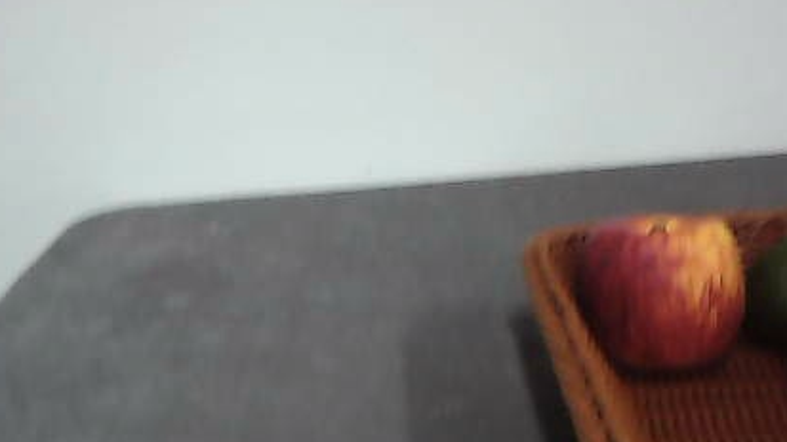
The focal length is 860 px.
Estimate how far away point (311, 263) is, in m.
0.607
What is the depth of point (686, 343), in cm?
37.7
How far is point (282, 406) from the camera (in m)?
0.436
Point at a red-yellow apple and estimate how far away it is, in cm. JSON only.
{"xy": [664, 281], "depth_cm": 37.2}
